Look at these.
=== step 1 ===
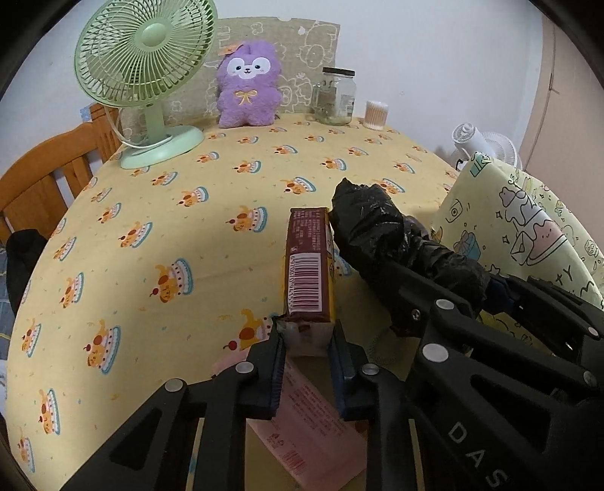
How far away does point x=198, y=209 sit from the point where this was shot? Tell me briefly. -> Maybe 21.1 centimeters.
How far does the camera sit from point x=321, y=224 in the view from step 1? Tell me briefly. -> Roughly 11.9 centimeters from the viewpoint.
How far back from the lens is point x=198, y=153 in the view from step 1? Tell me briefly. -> Looks like 31.4 centimeters.
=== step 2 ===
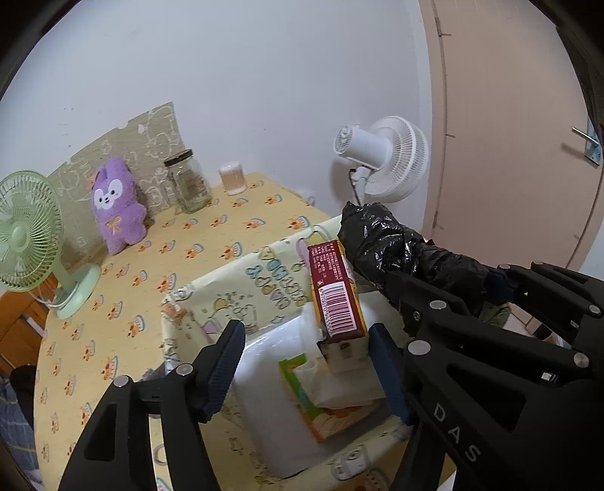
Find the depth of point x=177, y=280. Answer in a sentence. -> The camera is 32.0 centimeters from point x=177, y=280.
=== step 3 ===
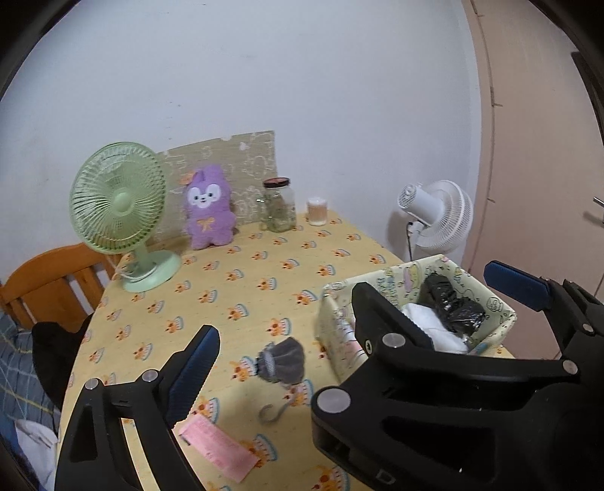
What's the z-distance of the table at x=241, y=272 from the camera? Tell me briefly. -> 47.7 centimeters, roughly.
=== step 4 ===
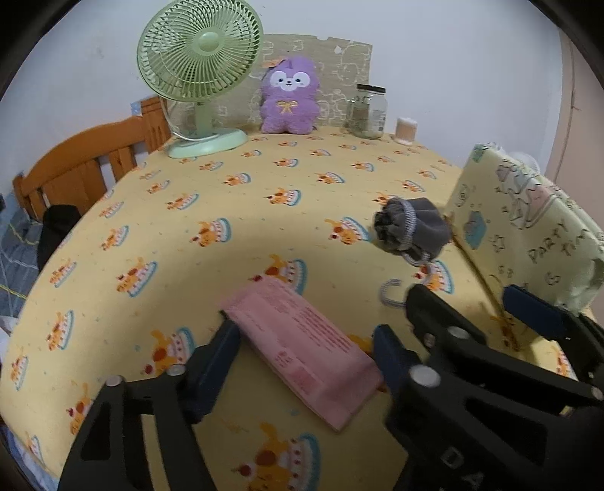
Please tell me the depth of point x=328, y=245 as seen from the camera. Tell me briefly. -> Estimated at 18.2 centimeters.
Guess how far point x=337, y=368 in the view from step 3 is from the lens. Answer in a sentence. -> Its depth is about 24.1 centimeters.
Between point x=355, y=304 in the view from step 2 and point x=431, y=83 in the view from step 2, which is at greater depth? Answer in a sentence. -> Point x=431, y=83 in the view from step 2 is further.
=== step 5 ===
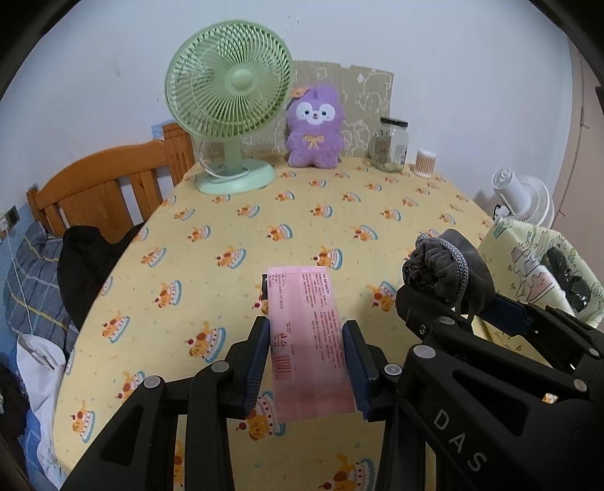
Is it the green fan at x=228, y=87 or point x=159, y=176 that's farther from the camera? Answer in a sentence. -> I'd go with point x=159, y=176.
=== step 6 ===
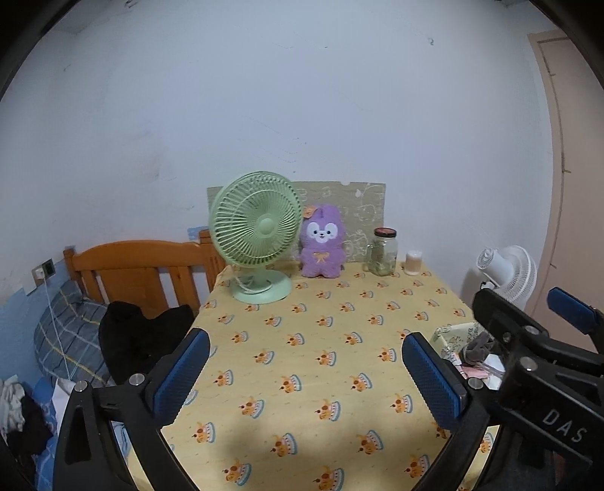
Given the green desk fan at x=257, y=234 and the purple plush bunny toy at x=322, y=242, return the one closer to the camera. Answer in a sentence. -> The green desk fan is the nearer one.
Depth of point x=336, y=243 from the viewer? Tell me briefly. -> Approximately 69.1 centimeters.
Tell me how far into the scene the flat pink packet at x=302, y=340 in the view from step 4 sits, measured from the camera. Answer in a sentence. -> It's roughly 11.1 centimeters from the lens.
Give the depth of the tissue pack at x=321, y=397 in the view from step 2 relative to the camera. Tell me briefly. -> 13.1 centimeters, roughly.
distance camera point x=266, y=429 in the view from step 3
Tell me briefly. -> Somewhere near 20.6 centimeters.
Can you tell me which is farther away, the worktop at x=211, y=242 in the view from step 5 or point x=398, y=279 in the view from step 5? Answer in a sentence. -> The more distant is the worktop at x=211, y=242 in the view from step 5.
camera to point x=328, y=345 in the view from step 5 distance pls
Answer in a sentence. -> That's 11.2 centimeters.
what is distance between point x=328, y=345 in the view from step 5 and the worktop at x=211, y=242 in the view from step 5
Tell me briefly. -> Just about 24.0 centimeters.
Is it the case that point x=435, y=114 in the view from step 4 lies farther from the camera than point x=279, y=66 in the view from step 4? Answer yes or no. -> yes
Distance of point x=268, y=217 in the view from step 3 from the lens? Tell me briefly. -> 62.2 centimeters from the camera.
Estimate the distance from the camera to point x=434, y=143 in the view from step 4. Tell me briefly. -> Estimated at 61.3 centimeters.
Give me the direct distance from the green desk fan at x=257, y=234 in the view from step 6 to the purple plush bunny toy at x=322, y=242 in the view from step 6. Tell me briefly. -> approx 25.7 centimeters
